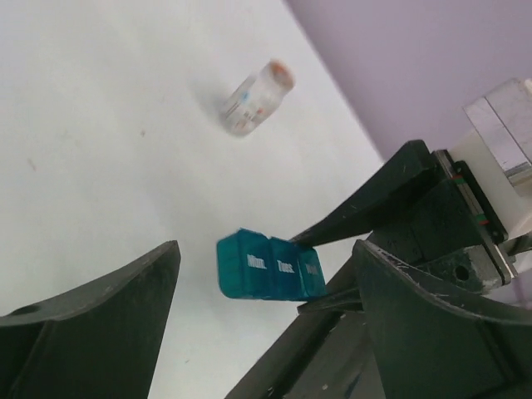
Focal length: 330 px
**What size is the bottle seen at column 259, row 96 along its longest edge? Round it.**
~4in

